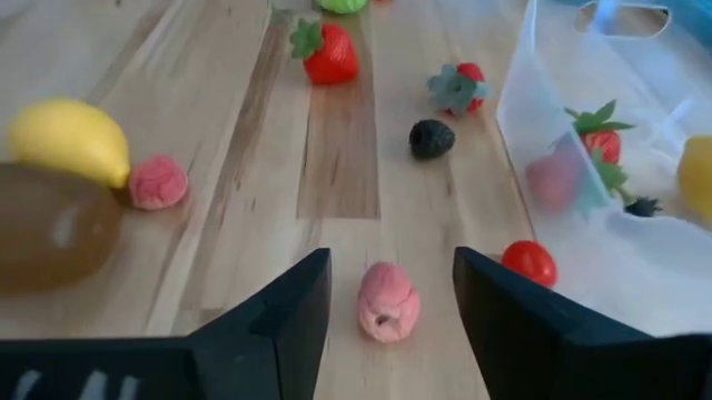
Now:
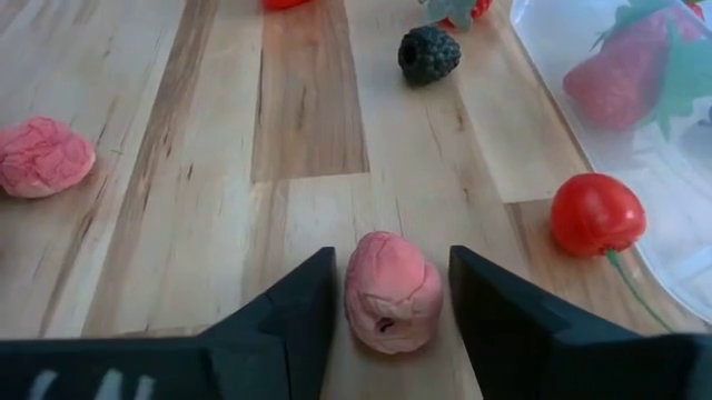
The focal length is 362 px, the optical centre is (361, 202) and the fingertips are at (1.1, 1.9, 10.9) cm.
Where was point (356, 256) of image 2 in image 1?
[368, 276]
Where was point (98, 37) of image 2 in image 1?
[188, 90]
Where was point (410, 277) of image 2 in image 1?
[400, 293]
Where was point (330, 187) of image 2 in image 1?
[352, 227]
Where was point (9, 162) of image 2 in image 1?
[145, 185]
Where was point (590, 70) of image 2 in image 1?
[543, 166]
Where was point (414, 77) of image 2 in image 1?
[419, 153]
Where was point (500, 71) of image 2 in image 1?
[483, 156]
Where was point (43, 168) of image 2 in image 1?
[163, 191]
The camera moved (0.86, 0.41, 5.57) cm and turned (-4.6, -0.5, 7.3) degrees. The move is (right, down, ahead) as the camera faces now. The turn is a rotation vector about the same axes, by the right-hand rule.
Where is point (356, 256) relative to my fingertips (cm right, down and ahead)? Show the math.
Same point in image 1: (368, 276)
Lens distortion: small
With the camera's turn undone = (368, 276) rotated by (4.6, 0.5, -7.3) degrees = (378, 245)
Parallax in x = 378 - 356 = 22 px
Pixels from centre = 378 - 361 = 17 px
Depth = (focal length * move right - pixels from centre * move ahead) / parallax = (362 * 0.86 - 17 * 5.57) / 22 = (311.32 - 94.69) / 22 = 216.63 / 22 = 9.8 cm
Right of the camera = (x - centre x) * depth / focal length = (356 - 361) * 9.8 / 362 = -0.1 cm
Down from the camera = (y - centre y) * depth / focal length = (256 - 202) * 9.8 / 362 = 1.5 cm
From the fingertips = (right, down, depth) - fingertips = (-0.1, 1.5, 9.8) - (1.1, 1.9, 10.9) = (-1.2, -0.4, -1.1) cm
Is that point where the fingertips would close? yes
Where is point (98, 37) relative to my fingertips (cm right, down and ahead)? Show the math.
Same point in image 1: (188, 90)
Lens distortion: small
With the camera's turn undone = (188, 90) rotated by (4.6, 0.5, -7.3) degrees = (172, 81)
Parallax in x = 172 - 98 = 74 px
Pixels from centre = 172 - 361 = -189 px
Depth = (focal length * move right - pixels from centre * move ahead) / parallax = (362 * 0.86 - (-189) * 5.57) / 74 = (311.32 - (-1052.73)) / 74 = 1364.05 / 74 = 18.4 cm
Right of the camera ~ -13.6 cm
Down from the camera ~ -8.5 cm
From the fingertips = (right, down, depth) - fingertips = (-13.6, -8.5, 18.4) - (1.1, 1.9, 10.9) = (-14.7, -10.4, 7.5) cm
Is that point where the fingertips would close? no
